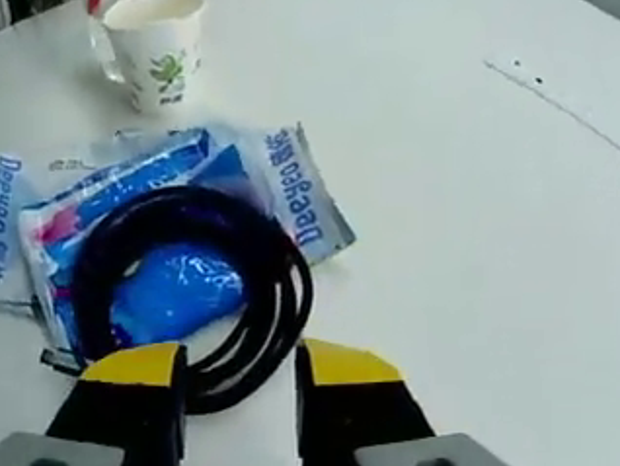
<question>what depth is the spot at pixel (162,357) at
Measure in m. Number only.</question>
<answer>0.097</answer>
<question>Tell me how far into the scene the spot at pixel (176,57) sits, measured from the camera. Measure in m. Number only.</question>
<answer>0.242</answer>
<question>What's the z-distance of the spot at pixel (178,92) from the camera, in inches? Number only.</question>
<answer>10.5</answer>
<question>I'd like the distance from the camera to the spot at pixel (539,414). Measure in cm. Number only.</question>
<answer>17.8</answer>
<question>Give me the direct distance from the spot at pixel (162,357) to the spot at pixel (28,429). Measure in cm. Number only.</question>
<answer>11.7</answer>
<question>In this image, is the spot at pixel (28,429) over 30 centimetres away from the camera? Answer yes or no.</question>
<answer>No</answer>
